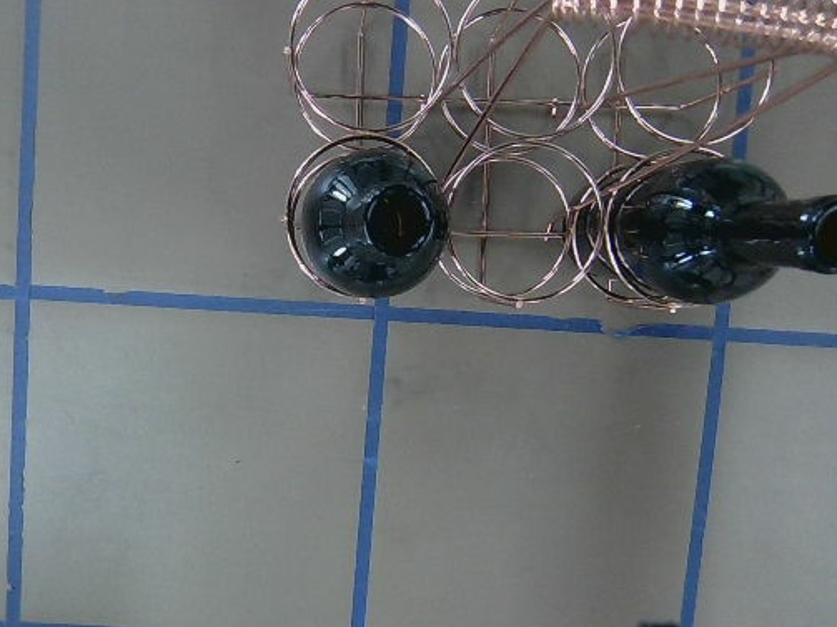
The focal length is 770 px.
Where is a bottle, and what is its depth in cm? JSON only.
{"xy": [706, 228], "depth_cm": 34.6}
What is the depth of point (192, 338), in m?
0.52
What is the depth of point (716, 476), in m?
0.54
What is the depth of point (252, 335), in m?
0.52
